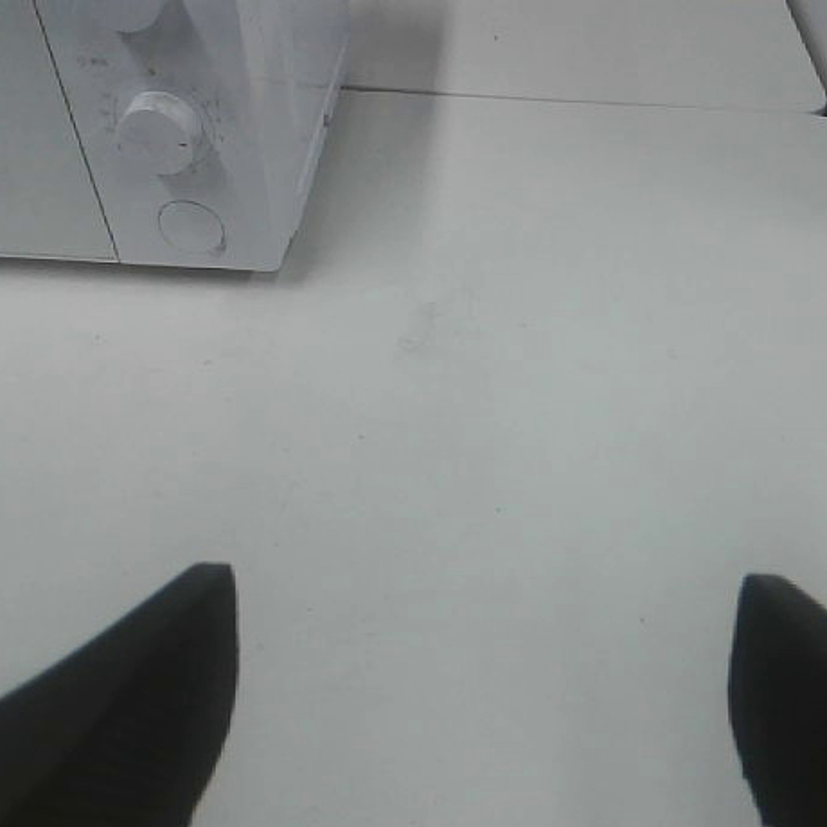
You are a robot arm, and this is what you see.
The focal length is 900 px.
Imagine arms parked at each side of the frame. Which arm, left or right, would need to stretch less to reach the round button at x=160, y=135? left
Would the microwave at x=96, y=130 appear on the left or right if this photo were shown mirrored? right
